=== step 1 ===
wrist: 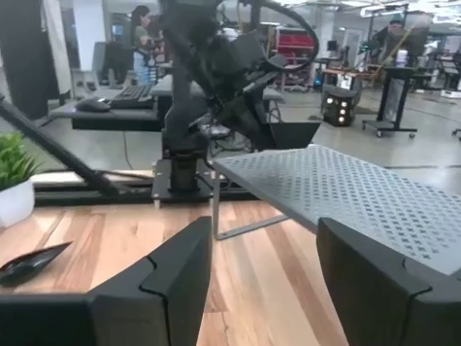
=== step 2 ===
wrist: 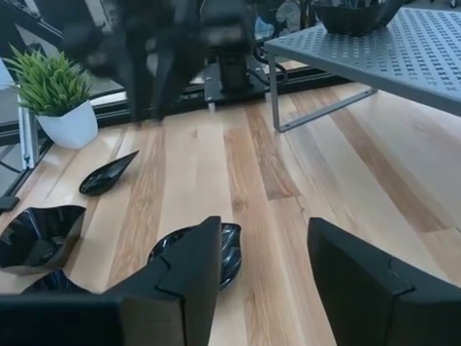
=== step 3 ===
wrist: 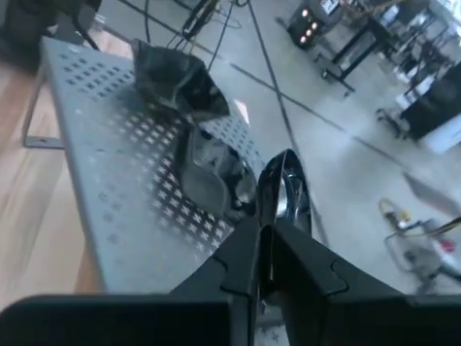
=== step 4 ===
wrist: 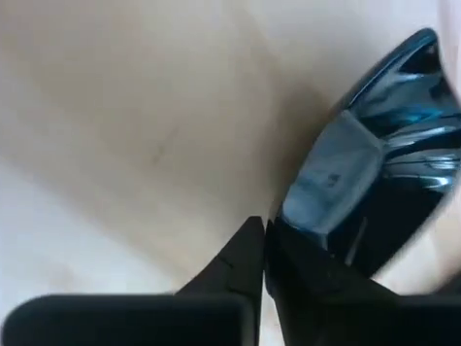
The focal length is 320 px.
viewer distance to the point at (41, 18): 7.3 centimeters
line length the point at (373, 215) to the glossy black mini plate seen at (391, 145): 2.8 centimeters
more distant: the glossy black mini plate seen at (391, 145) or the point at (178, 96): the glossy black mini plate seen at (391, 145)
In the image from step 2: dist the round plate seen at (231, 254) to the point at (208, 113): 36.4 centimeters
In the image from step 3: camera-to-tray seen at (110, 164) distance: 23.8 centimeters
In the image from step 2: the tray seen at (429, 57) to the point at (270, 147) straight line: 22.6 centimeters
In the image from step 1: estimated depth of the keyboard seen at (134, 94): 120.3 centimeters
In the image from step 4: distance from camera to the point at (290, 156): 11.6 centimeters
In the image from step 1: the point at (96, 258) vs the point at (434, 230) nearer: the point at (434, 230)
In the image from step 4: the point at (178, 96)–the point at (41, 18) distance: 3.6 centimeters
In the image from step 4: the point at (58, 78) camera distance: 8.0 centimeters
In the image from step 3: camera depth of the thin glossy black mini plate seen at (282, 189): 14.1 centimeters
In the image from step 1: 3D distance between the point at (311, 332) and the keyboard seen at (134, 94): 107.6 centimeters
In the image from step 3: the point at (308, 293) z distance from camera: 6.7 centimeters
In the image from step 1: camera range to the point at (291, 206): 34.5 centimeters
